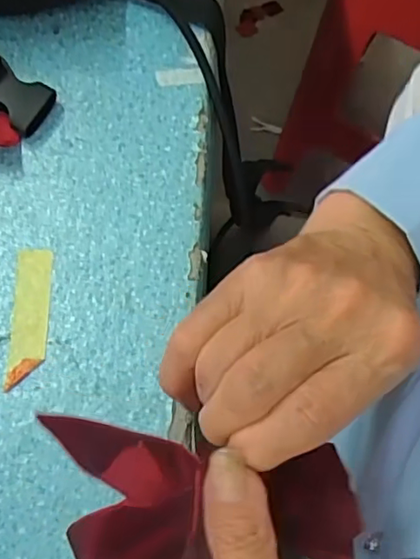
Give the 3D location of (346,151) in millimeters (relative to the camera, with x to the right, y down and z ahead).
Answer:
(218, -195, 943)

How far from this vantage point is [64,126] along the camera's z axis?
324 mm

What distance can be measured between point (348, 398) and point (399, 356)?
0.022 m

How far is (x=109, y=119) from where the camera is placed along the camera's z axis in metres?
0.326

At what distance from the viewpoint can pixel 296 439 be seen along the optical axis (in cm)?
17.5

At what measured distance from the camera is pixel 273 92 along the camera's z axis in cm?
133.1

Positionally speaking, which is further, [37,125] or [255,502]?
[37,125]

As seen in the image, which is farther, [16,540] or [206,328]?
[16,540]

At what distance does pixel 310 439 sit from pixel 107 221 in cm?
17.3

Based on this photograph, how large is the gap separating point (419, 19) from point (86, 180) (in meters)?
0.584

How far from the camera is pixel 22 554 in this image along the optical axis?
24.0 cm

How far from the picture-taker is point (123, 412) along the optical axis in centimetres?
26.4

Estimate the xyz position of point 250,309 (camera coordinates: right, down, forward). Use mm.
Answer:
(14, 11, 193)

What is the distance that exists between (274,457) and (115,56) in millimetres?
254

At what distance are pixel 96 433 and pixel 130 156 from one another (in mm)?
185

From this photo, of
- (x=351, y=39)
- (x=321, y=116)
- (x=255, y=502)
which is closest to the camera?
(x=255, y=502)

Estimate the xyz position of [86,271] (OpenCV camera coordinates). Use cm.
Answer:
(-6.3, -0.2, 29.2)

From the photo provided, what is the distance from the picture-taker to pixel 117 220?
0.996ft

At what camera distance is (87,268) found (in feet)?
0.961

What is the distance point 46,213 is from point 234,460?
0.182 metres

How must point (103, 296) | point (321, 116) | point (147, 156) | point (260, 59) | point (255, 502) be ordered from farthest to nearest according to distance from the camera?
point (260, 59) → point (321, 116) → point (147, 156) → point (103, 296) → point (255, 502)

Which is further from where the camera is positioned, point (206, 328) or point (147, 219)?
point (147, 219)

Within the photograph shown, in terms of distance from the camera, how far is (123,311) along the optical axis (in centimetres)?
28.4
